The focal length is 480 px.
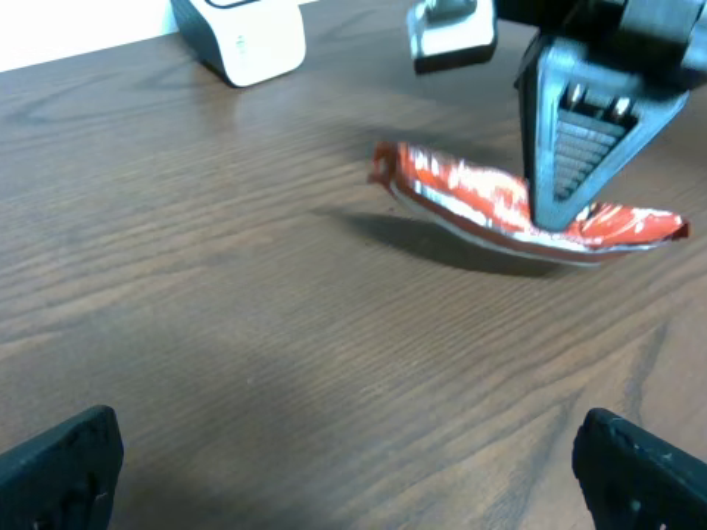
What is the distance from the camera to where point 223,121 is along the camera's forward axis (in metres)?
0.405

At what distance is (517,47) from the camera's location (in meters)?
0.522

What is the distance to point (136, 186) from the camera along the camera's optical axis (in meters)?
0.344

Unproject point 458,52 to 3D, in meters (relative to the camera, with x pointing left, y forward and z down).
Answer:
(-0.051, 0.231, -0.103)

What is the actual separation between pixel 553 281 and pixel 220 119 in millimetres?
293

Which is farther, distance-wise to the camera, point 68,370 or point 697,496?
point 68,370

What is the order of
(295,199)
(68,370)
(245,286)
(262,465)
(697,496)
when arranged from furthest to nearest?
(295,199) > (245,286) > (68,370) > (262,465) > (697,496)

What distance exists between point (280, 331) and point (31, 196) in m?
0.217

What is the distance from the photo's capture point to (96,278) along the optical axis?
285 millimetres

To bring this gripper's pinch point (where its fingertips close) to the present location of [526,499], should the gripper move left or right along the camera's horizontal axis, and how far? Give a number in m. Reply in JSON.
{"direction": "right", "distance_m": 0.079}

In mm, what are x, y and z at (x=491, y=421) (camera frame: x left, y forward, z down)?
(-67, 235, 77)

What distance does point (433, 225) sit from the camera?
0.327 m

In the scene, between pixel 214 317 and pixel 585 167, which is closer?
pixel 585 167

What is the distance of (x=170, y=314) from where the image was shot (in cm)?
27.0

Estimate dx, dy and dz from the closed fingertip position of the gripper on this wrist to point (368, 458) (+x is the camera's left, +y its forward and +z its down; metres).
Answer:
(-0.010, 0.126, 0.056)

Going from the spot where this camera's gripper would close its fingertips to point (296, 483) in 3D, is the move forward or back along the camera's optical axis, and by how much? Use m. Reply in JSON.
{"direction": "forward", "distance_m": 0.117}

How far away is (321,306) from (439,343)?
0.229 ft

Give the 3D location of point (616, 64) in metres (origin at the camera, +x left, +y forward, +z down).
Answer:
(-0.113, 0.206, -0.086)

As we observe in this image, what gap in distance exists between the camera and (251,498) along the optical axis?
0.678ft

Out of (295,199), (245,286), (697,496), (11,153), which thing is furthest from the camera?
(11,153)

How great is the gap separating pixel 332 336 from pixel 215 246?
10.1cm

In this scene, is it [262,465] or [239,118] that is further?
[239,118]

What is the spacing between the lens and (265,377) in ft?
0.806

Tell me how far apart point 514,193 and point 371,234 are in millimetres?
109

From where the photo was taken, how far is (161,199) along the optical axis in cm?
33.5

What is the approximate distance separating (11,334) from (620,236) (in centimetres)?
32.6

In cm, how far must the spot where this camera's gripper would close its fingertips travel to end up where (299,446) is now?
14.0
